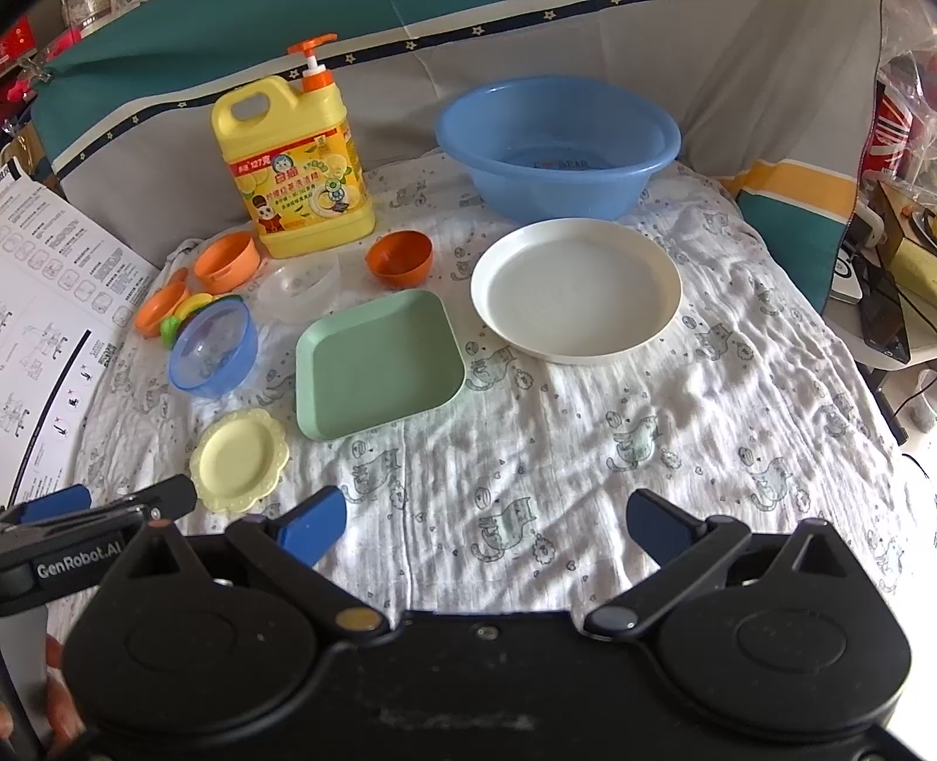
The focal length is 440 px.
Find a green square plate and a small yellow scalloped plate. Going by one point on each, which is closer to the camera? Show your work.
Green square plate: pixel (378, 363), depth ≈ 36.4 cm
Small yellow scalloped plate: pixel (240, 458), depth ≈ 31.9 cm
Comparison: 31.9 < 36.4
Closer: small yellow scalloped plate
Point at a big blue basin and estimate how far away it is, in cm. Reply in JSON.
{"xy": [557, 156], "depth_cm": 52.7}
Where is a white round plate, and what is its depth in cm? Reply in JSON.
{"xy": [577, 290], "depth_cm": 38.4}
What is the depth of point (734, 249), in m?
0.401
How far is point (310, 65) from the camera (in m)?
0.329
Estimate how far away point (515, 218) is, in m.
0.453
